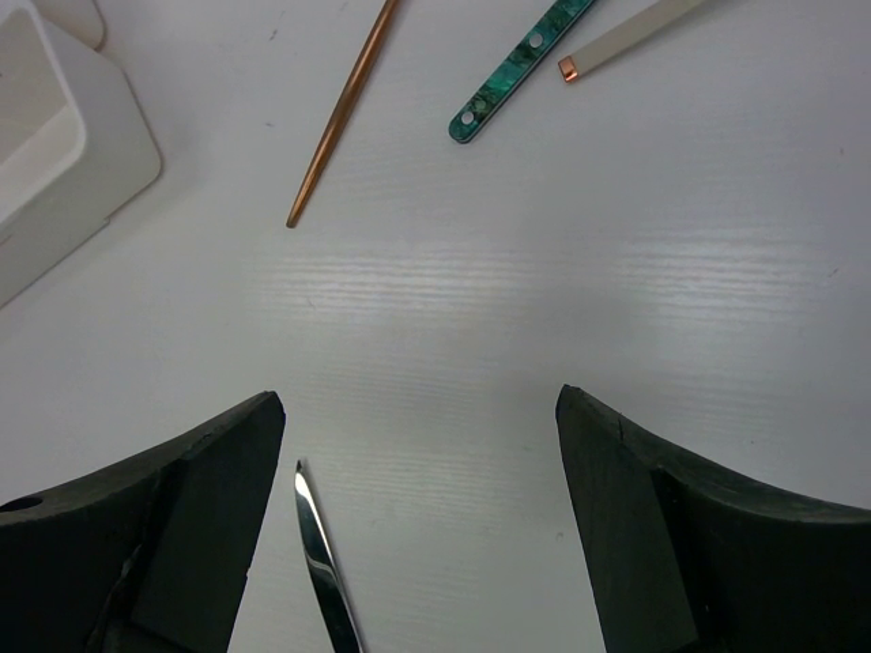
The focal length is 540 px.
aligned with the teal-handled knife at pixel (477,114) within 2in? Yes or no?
Yes
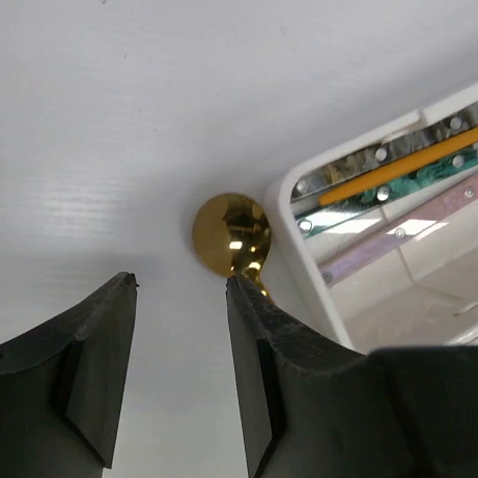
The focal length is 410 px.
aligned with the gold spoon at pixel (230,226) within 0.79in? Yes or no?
No
